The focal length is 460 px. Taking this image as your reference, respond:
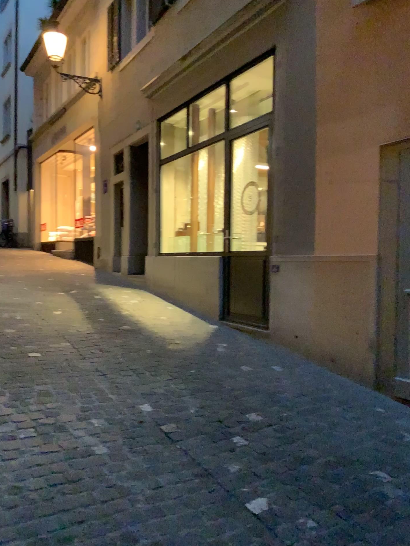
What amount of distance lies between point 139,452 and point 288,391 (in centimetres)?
145

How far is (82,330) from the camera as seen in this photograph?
4969 mm

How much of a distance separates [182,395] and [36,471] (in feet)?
4.43

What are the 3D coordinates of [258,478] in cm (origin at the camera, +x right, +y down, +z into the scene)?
(29, 111, 249)

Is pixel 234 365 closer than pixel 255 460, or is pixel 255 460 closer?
pixel 255 460

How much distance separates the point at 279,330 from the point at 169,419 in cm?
206

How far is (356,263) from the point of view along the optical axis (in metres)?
3.93

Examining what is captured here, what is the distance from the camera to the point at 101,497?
7.14 feet

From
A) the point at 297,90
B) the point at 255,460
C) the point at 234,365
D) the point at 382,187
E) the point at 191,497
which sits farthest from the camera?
the point at 297,90

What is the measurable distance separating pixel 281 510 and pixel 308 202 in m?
2.93

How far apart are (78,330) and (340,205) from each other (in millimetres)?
2982

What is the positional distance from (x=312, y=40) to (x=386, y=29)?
923mm

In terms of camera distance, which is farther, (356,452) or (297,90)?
(297,90)

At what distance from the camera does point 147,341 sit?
4750 millimetres

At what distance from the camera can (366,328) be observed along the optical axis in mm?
3826

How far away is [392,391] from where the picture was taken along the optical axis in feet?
11.9

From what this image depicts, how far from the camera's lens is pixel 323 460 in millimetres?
2675

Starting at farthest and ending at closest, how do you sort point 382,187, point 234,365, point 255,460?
point 234,365 > point 382,187 > point 255,460

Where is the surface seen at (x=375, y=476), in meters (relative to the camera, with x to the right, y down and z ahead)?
(0.94, 1.12, 2.55)

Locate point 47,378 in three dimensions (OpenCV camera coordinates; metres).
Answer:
(-1.23, 0.82, 3.60)

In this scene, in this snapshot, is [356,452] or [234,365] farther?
[234,365]

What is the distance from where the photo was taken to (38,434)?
2706 mm

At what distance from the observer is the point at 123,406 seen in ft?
10.6
